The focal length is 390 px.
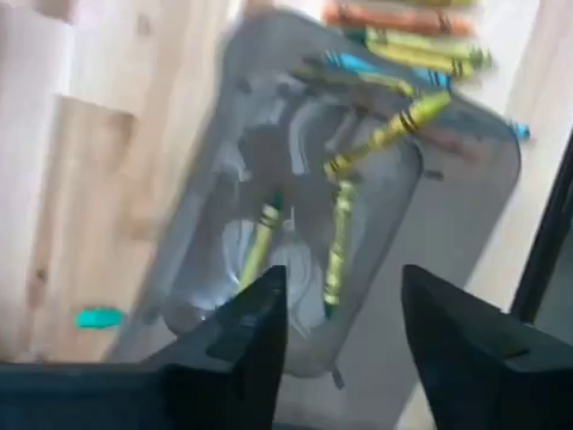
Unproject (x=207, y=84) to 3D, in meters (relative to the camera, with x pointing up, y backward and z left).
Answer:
(0.077, -0.231, 0.046)

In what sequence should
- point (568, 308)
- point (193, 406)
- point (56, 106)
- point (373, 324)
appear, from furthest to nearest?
point (568, 308)
point (373, 324)
point (56, 106)
point (193, 406)

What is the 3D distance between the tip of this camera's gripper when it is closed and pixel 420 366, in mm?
29

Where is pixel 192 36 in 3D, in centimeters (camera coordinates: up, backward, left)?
(10.3, -22.6, 5.3)

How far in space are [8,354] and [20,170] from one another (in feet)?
0.380

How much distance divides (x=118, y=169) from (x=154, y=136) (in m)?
0.029

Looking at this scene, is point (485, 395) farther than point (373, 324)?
No

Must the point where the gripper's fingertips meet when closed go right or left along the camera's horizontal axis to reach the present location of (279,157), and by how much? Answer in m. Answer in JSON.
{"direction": "left", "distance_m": 0.021}

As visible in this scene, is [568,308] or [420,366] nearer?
[420,366]

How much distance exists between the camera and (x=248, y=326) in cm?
7.0

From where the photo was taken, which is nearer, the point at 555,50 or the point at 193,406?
the point at 193,406

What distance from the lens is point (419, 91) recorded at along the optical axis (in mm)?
235

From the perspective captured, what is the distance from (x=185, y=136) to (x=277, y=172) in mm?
58

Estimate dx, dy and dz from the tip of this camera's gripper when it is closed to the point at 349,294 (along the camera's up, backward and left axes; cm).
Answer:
(-3.3, -14.6, -2.4)

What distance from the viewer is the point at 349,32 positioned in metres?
0.228

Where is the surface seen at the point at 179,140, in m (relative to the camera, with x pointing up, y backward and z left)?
(0.044, -0.235, 0.063)

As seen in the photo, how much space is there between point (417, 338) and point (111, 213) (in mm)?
204

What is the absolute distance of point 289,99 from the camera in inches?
9.21

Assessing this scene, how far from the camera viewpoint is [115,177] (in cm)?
23.7

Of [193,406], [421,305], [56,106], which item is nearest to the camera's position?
[193,406]

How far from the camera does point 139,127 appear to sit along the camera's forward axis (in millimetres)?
233

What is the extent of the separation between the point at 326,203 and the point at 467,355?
0.585 ft

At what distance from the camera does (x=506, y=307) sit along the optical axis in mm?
264

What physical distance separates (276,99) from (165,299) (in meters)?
0.143

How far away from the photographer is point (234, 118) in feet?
0.769

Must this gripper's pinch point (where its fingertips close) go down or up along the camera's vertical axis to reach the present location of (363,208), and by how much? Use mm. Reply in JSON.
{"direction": "up", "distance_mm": 24}

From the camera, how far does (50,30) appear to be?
0.222 metres
